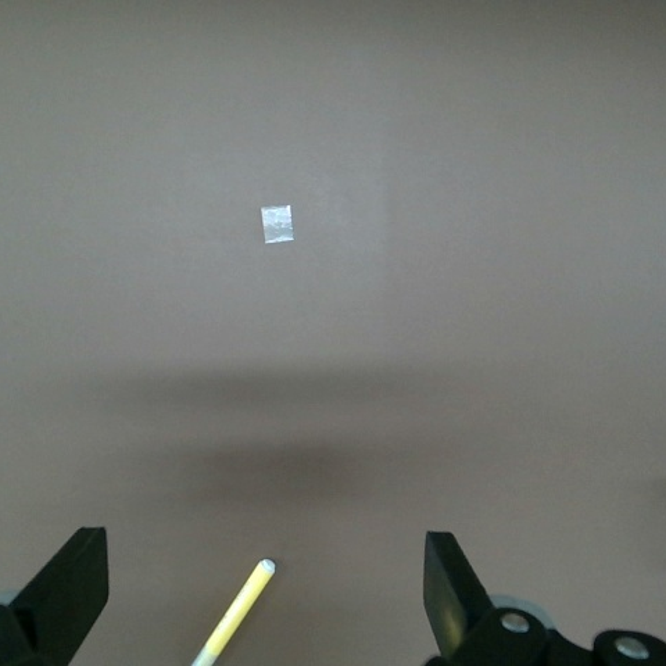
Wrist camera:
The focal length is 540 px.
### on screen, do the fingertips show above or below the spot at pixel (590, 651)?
Above

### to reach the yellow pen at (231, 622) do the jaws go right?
No

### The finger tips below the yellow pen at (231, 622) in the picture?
No

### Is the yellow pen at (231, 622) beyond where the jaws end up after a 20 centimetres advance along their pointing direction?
Yes

